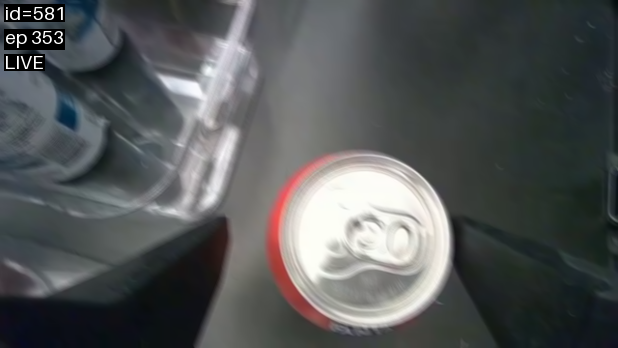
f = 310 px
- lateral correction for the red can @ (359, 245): 0.005 m right
